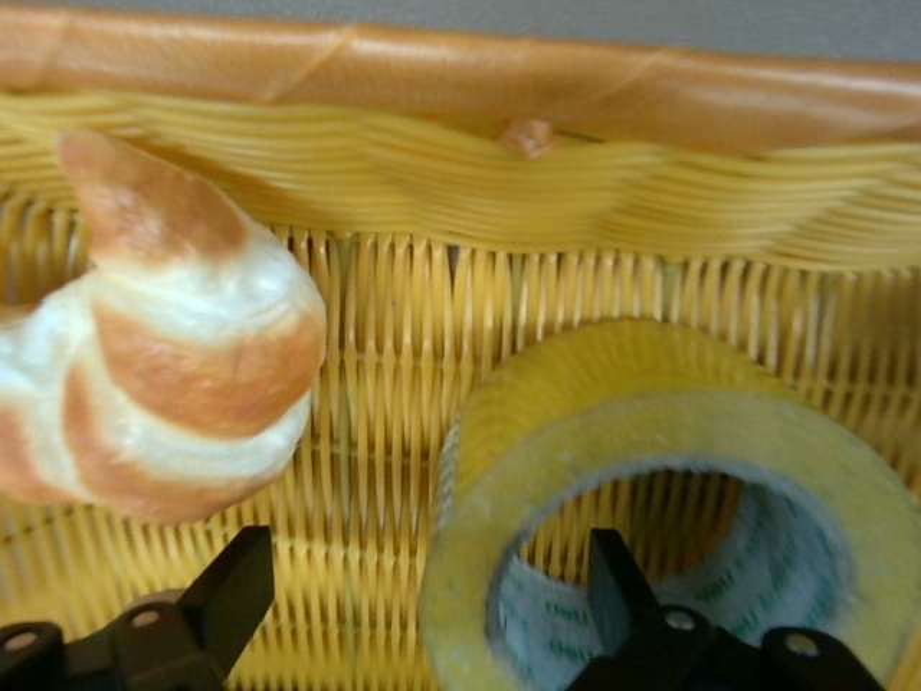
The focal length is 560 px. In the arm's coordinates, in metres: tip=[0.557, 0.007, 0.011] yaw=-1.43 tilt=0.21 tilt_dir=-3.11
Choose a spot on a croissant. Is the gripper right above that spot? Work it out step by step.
Croissant: pixel (166, 375)
Where the gripper would land: (430, 562)
Error right in the picture: about -0.044 m
Error up in the picture: about 0.073 m
Picture right, in the arm's axes = (cos(yaw), sin(yaw)) = (cos(-1.43), sin(-1.43)) = (0.140, -0.990)
Picture up, in the arm's axes = (-sin(yaw), cos(yaw)) = (0.990, 0.140)
Move = error right * picture right + error up * picture up = -0.044 * (0.140, -0.990) + 0.073 * (0.990, 0.140) = (0.066, 0.054) m
Target = tip + move = (0.557, 0.007) + (0.066, 0.054) = (0.623, 0.061) m
Length of the move = sqrt(0.066^2 + 0.054^2) = 0.085 m
Lined up (within 0.02 m)? 0.085 >= 0.02, so no
